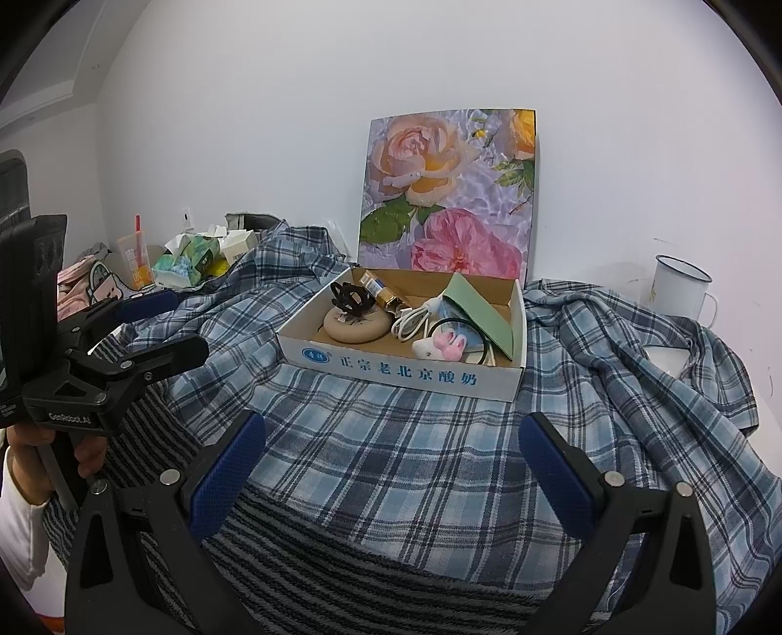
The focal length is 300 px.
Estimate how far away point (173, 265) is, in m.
0.459
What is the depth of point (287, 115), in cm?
56.0
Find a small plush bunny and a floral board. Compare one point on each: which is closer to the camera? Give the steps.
Small plush bunny: pixel (446, 347), depth ≈ 26.3 cm
Floral board: pixel (449, 181), depth ≈ 42.8 cm
Compare the depths: 26.3 < 42.8
Answer: small plush bunny
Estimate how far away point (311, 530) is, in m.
0.140
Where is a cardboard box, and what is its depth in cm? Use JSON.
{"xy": [386, 360], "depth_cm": 25.8}
